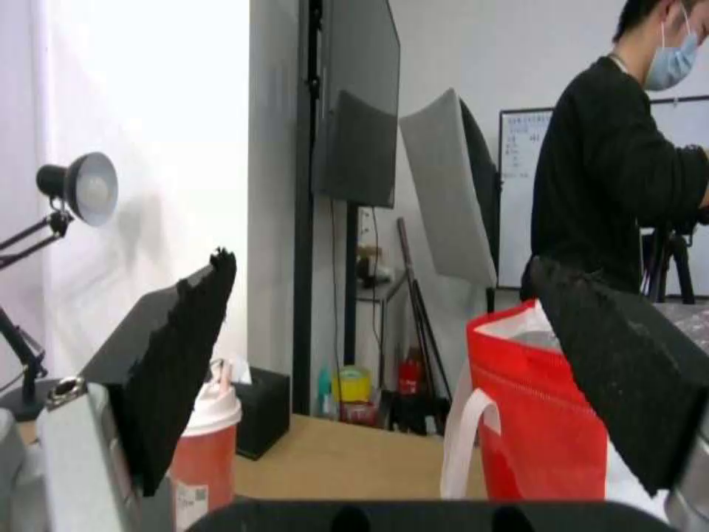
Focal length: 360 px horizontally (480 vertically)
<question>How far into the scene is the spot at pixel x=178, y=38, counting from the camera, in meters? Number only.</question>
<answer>0.91</answer>
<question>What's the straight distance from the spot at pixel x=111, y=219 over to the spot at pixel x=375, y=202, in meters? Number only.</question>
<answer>0.83</answer>
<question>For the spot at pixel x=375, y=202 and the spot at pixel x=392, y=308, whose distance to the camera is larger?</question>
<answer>spot at pixel x=392, y=308</answer>
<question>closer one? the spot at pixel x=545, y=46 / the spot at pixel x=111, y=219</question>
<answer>spot at pixel x=111, y=219</answer>
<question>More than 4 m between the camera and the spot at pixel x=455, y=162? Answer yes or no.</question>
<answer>No.</answer>
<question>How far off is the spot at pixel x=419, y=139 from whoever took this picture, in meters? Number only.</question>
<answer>1.83</answer>
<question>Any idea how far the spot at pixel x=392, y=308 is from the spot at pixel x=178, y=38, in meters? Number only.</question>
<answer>1.85</answer>
